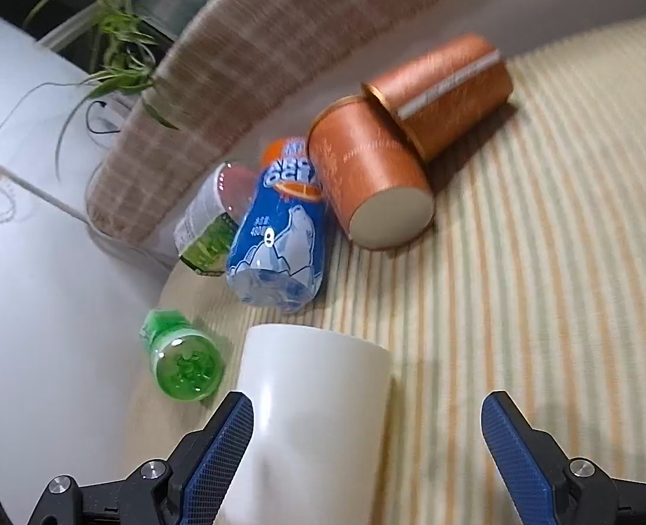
What's the as-the-crow-flies distance from pixel (233, 441) to the cup at pixel (316, 437), in millimeters? No need to be exact. Number only. 44
What's the camera depth reading for the cup at pixel (316, 437), in millimeters? No need to be exact. Number only. 128
Is pixel (539, 365) more in the foreground than pixel (419, 422)? Return a boolean. true
Pixel (147, 320) — depth, in millimeters? No need to be exact. Number only. 358
I'd like the distance from the camera to pixel (370, 88). In millimeters, please. No need to be exact. Number only. 203
Who's closer to the camera, pixel (233, 441) or pixel (560, 181)? pixel (233, 441)
